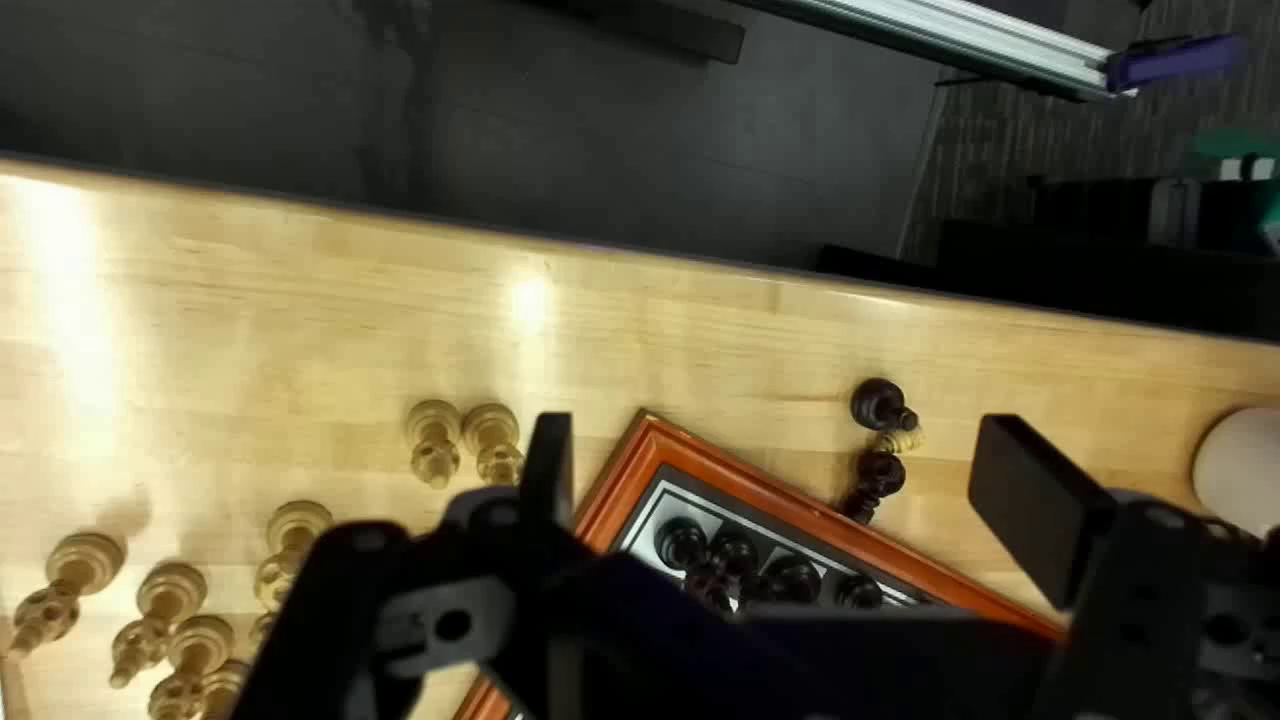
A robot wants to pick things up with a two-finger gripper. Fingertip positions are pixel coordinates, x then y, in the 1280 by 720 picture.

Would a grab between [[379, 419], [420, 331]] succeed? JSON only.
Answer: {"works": false, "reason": "misses"}

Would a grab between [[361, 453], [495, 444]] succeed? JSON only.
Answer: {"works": false, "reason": "blocked"}

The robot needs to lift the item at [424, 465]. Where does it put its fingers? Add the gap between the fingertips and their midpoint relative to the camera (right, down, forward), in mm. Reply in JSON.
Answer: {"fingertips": [[426, 402], [440, 492]], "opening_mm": 45, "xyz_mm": [-96, 41, 340]}

